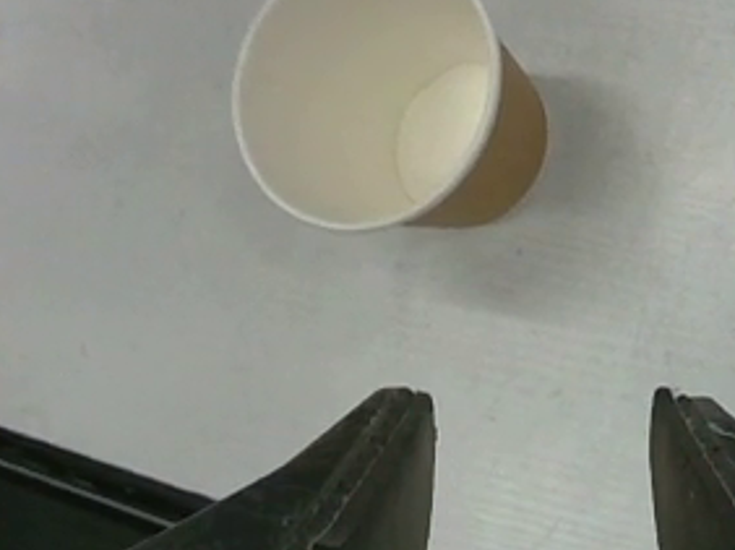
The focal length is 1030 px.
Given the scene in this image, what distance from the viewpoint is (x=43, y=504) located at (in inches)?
18.38

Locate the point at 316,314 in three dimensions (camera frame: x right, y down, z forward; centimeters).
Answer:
(-1.8, 1.5, 41.1)

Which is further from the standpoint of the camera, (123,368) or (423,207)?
(123,368)

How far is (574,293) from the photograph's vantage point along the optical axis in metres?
0.361

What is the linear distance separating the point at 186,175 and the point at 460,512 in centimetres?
18.2

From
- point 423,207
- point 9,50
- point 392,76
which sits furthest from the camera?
point 9,50

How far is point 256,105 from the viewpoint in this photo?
1.074ft

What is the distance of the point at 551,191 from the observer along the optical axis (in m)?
0.369

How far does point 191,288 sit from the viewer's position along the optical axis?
440mm

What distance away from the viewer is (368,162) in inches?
15.09

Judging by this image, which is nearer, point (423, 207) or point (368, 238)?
point (423, 207)

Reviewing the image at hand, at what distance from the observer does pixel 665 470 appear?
0.439ft

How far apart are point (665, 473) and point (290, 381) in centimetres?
28.8

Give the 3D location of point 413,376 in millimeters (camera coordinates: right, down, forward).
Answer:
(18, 38, 389)

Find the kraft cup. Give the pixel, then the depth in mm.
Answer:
(384,87), 384 mm

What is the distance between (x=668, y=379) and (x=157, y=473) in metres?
0.215

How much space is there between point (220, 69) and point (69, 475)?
0.183m

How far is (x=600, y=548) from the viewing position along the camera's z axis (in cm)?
34.8
